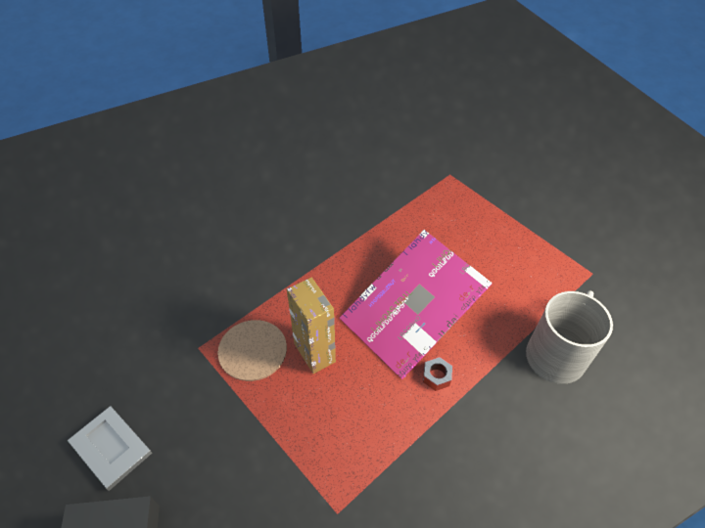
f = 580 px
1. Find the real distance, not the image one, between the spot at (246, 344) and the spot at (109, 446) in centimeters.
22.6 centimeters
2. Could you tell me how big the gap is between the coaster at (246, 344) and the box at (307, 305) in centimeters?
1.2 centimeters
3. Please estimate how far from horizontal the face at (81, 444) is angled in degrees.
0°
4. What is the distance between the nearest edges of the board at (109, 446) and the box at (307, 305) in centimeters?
23.8 centimeters
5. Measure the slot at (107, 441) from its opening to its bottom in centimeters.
0.6 centimeters
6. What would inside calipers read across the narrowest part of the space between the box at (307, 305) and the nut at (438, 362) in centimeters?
12.9 centimeters
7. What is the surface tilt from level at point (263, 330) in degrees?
0°
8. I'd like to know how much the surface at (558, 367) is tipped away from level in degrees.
90°
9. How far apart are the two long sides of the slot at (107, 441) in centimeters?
3.0 centimeters
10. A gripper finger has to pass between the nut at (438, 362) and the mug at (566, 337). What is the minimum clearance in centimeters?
11.8 centimeters
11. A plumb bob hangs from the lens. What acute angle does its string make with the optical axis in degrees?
38°
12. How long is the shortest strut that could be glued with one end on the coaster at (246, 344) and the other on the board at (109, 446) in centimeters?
14.2 centimeters
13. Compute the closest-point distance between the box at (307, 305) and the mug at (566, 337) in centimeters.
28.4 centimeters
